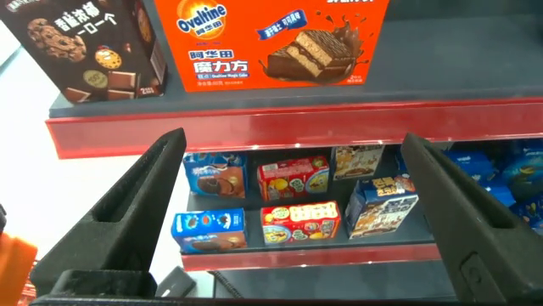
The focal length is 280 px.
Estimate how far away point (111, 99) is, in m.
0.235
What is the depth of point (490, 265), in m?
0.074
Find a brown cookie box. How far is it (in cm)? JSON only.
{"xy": [87, 38], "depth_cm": 19.2}
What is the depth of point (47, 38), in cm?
18.9
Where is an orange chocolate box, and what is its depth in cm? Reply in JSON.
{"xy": [294, 223], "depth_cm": 49.5}
